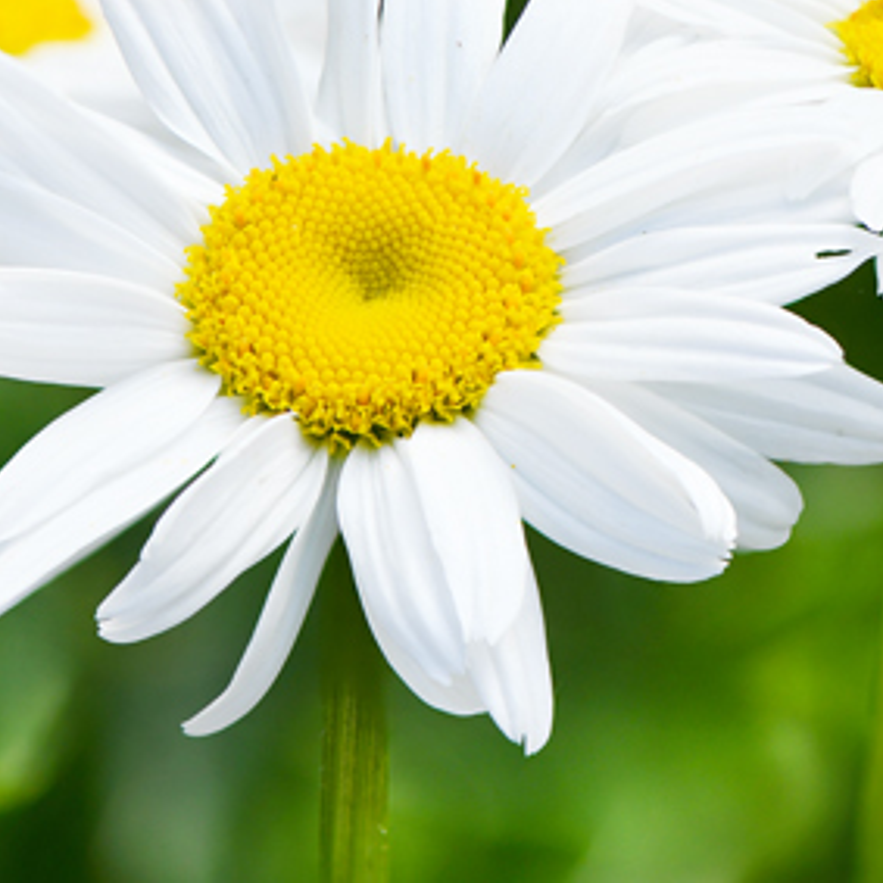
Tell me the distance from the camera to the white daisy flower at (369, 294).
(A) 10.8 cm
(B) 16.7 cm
B
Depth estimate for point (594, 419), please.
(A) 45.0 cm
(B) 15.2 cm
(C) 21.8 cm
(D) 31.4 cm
B
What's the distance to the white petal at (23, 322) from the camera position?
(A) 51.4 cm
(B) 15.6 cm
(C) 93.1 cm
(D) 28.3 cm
B
